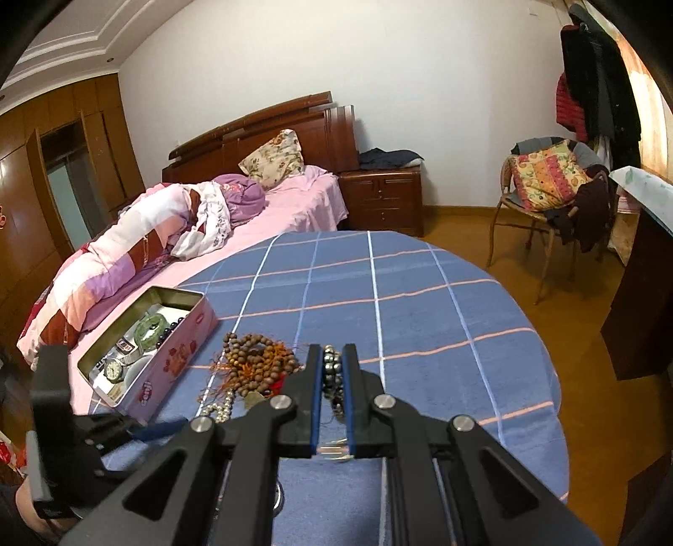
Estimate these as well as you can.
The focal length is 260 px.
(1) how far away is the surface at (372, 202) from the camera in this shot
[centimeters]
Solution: approx. 159.0 cm
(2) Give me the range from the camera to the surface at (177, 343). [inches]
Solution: approx. 10.5 in
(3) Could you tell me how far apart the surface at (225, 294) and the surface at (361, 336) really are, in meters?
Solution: approx. 0.234 m
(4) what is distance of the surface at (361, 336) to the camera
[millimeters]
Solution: approx. 267 mm
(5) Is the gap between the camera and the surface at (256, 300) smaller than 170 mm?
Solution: no
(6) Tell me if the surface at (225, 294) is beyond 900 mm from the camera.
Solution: no
